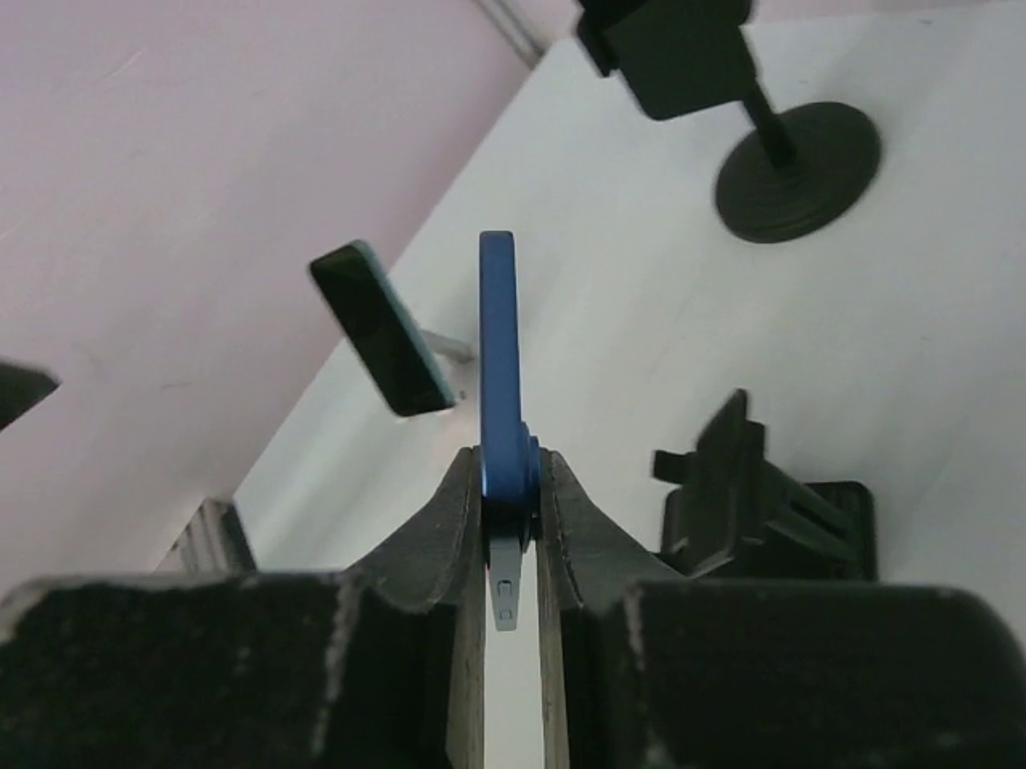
The phone at x=350, y=279 length? Use a full sentence.
The length of the phone at x=350, y=279 is about 14.4 centimetres.

Quick one: depth of the phone at x=350, y=279? Use a full sentence.
The phone at x=350, y=279 sits 46.9 centimetres from the camera.

